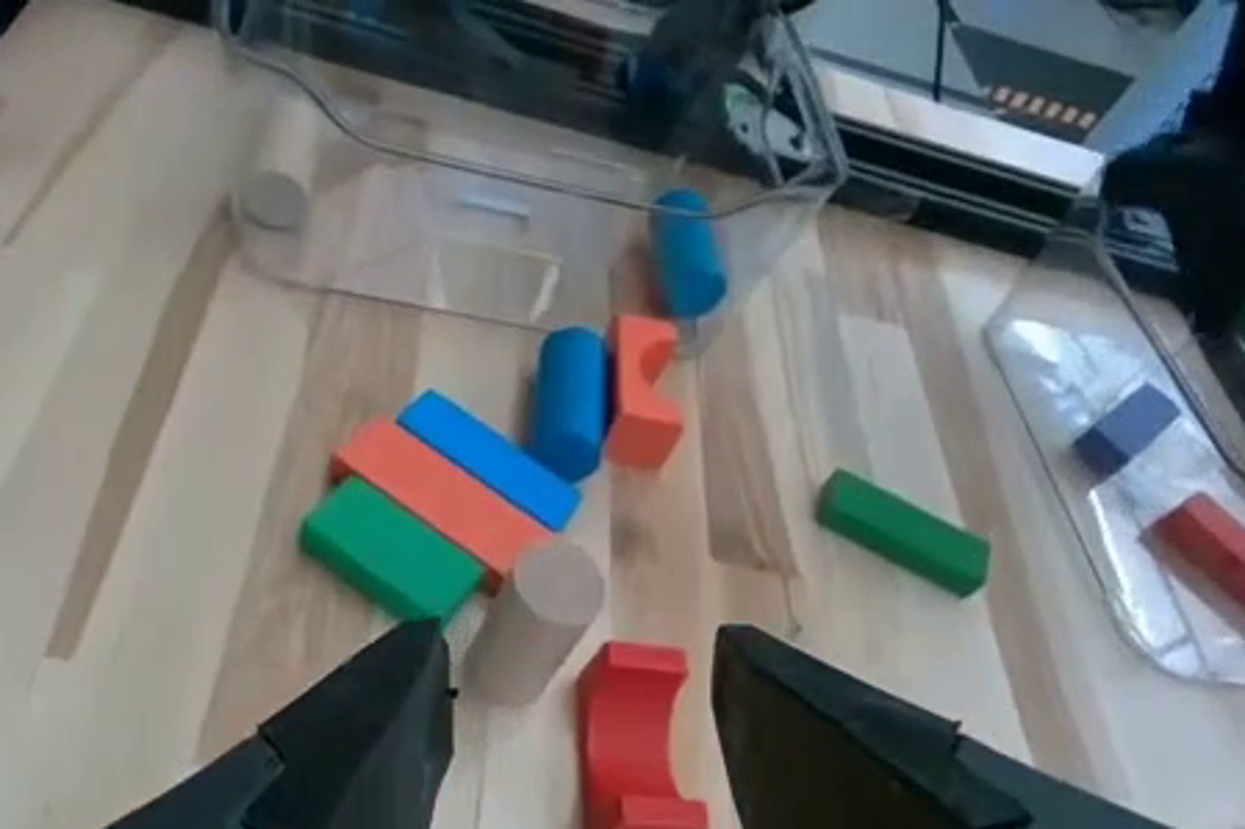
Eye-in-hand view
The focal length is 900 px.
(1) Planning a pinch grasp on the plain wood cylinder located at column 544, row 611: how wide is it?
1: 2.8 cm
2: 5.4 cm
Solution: 1
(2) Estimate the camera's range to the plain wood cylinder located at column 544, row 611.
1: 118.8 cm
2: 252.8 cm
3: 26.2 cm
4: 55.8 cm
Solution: 3
